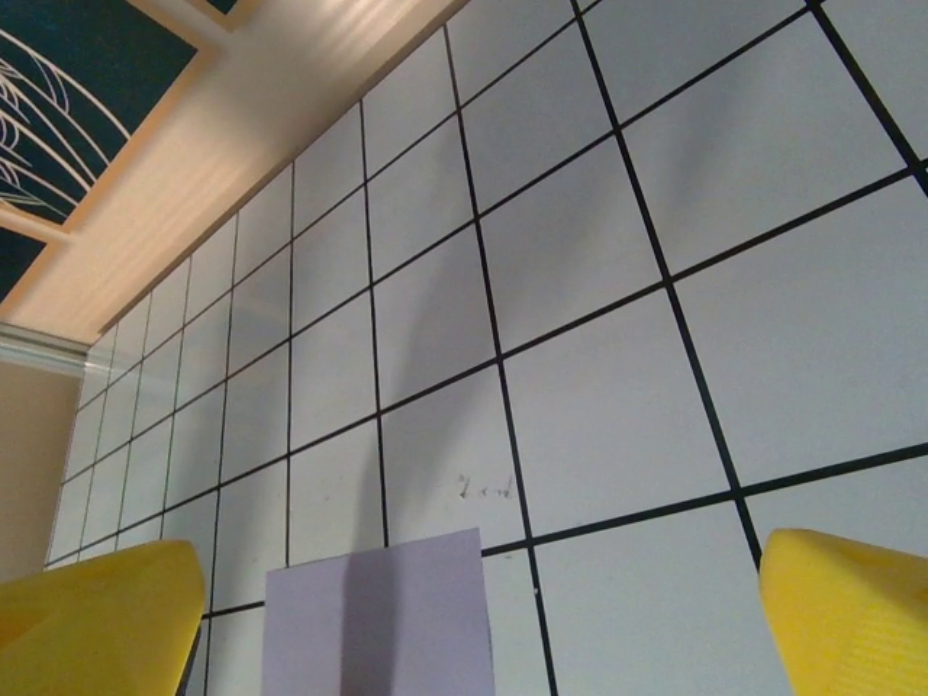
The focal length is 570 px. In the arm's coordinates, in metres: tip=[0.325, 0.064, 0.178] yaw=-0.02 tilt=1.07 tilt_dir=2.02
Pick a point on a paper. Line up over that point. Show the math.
Paper: pixel (384, 622)
Going straight down, the gripper lands at: (763, 591)
Offset right in the picture ≈ -0.203 m
Offset up in the picture ≈ -0.009 m
Picture right, in the arm's axes = (cos(yaw), sin(yaw)) = (cos(-0.02), sin(-0.02)) = (1.000, -0.020)
Picture up, in the arm's axes = (-sin(yaw), cos(yaw)) = (0.020, 1.000)
Move = offset right × picture right + offset up × picture up = -0.203 × (1.000, -0.020) + (-0.009) × (0.020, 1.000) = (-0.203, -0.005) m
New position = tip + move = (0.325, 0.064) + (-0.203, -0.005) = (0.122, 0.059) m
Distance to move = √((-0.203)² + (-0.005)²) = 0.203 m
Lined up already (within 0.02 m)? 0.203 ≥ 0.02, so no
